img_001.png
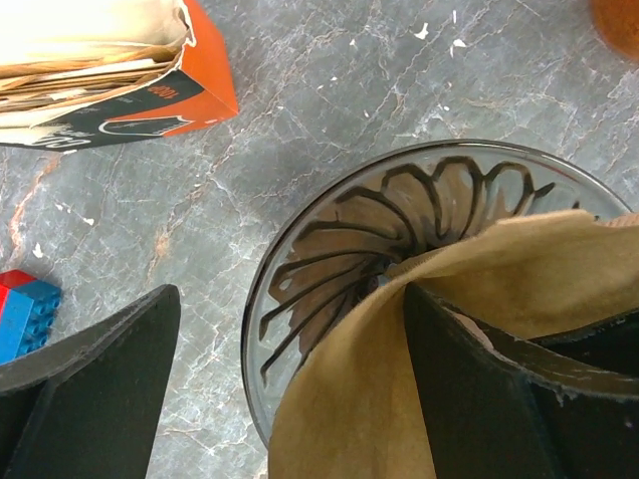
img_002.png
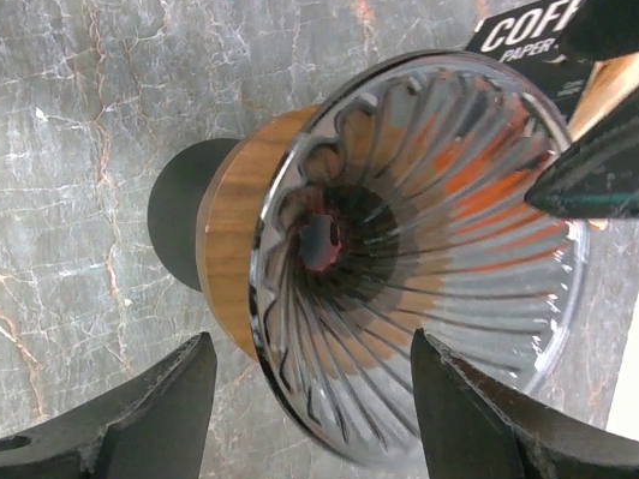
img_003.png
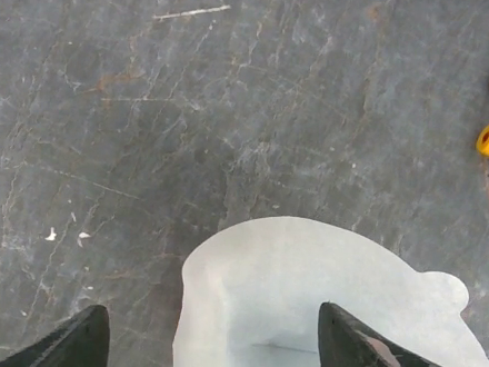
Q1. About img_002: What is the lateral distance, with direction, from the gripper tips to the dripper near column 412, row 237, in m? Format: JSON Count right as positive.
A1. {"right_m": 0.036}

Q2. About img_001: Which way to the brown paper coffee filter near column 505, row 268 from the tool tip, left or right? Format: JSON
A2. {"value": "right"}

